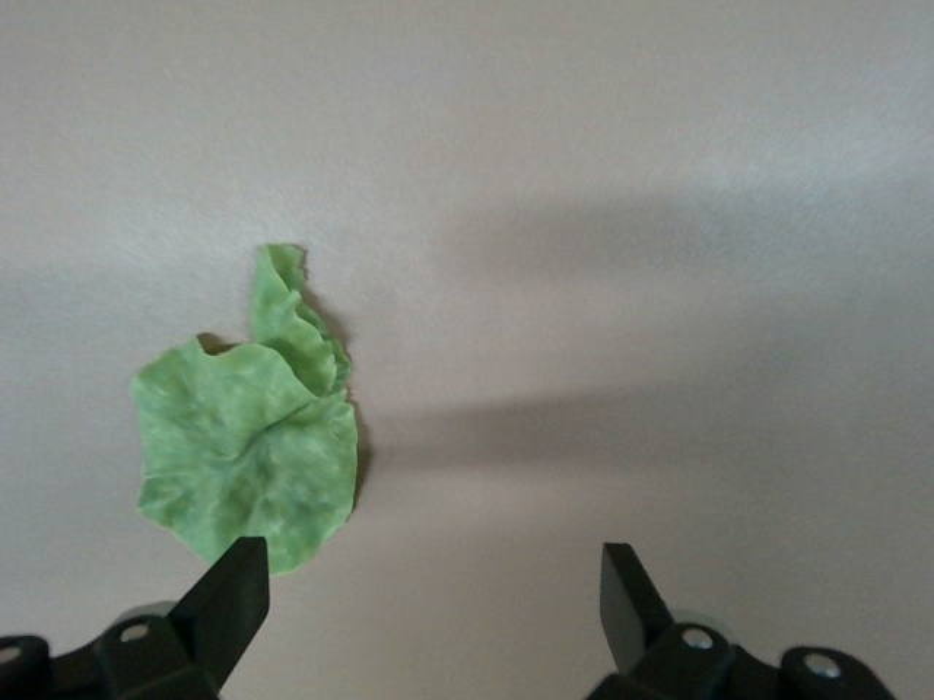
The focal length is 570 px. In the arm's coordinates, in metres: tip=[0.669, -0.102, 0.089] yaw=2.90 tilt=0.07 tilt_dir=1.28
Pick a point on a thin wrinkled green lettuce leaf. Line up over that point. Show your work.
Thin wrinkled green lettuce leaf: pixel (251, 435)
Going straight down, the gripper lands at: (449, 459)
Offset right in the image ≈ -0.085 m
Offset up in the image ≈ 0.017 m
Image right, in the arm's axes = (cos(yaw), sin(yaw)) = (cos(2.90), sin(2.90)) = (-0.971, 0.239)
Image up, in the arm's axes = (-sin(yaw), cos(yaw)) = (-0.239, -0.971)
Move = offset right · image right + offset up · image up = -0.085 · (-0.971, 0.239) + 0.017 · (-0.239, -0.971) = (0.078, -0.037) m
Target = tip + move = (0.669, -0.102) + (0.078, -0.037) = (0.747, -0.139) m
Distance to move = √(0.078² + (-0.037)²) = 0.086 m
Lined up before the move (within 0.02 m)? 0.086 ≥ 0.02, so no
